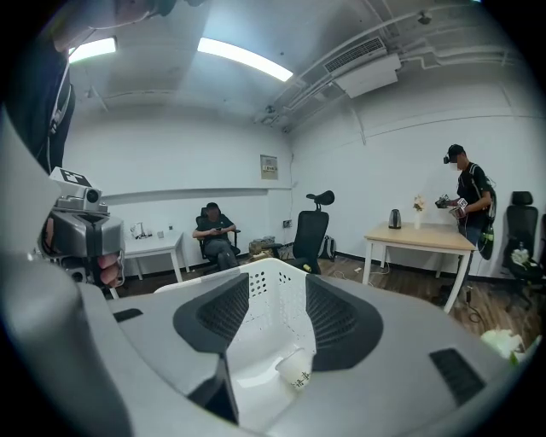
nearest pick (point (x=281, y=134), point (x=208, y=154)) - Point (x=208, y=154)
point (x=350, y=203) depth - 218 cm
3D dist point (x=321, y=118) to point (x=341, y=131) - 66 cm
depth reading for point (x=341, y=131) - 207 cm
distance camera to point (x=321, y=118) - 235 cm
spatial distance point (x=208, y=154) to point (x=281, y=134) - 201 cm
